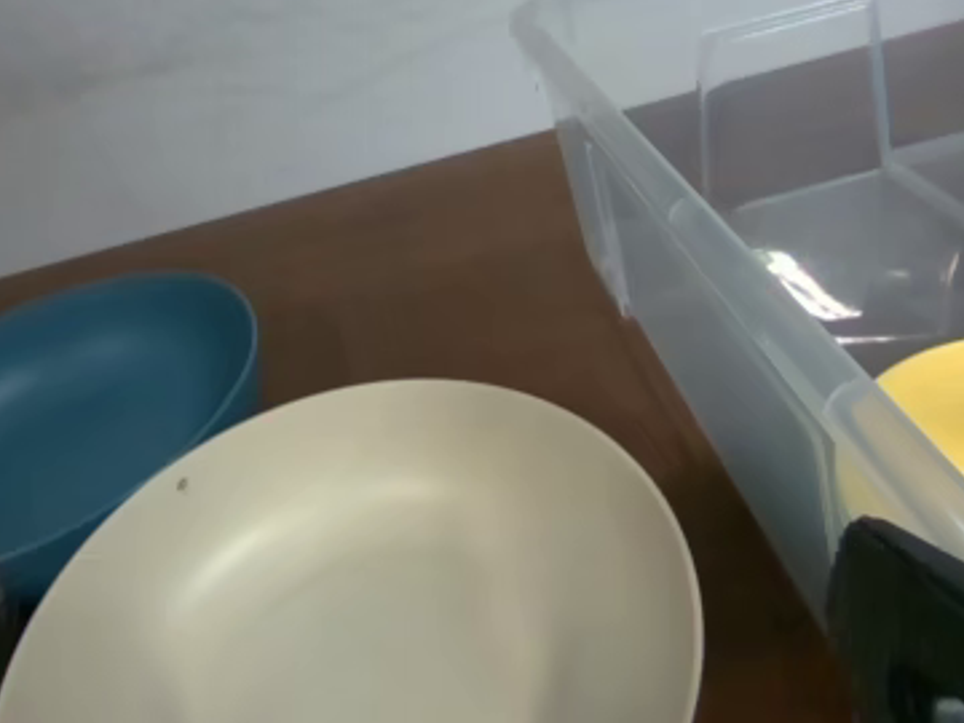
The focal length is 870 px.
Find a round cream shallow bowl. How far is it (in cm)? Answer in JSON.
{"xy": [397, 574], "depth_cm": 31.3}
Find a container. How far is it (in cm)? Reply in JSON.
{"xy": [919, 105], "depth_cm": 46.5}
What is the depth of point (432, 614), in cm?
29.5
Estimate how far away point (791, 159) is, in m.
0.47
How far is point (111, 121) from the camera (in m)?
0.58
